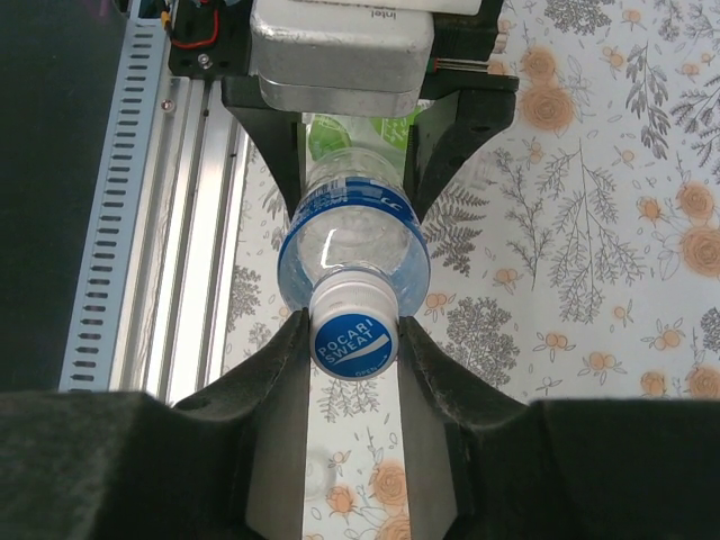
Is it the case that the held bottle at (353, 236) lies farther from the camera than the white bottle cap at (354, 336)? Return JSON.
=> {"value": true}
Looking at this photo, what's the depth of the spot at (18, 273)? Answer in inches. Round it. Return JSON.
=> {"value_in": 14}
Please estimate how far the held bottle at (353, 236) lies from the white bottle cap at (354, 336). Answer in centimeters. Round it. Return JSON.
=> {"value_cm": 5}
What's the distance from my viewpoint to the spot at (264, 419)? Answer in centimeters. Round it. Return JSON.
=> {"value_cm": 7}
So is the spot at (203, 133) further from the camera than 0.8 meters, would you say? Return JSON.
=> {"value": false}
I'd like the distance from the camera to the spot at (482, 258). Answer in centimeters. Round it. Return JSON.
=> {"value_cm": 36}
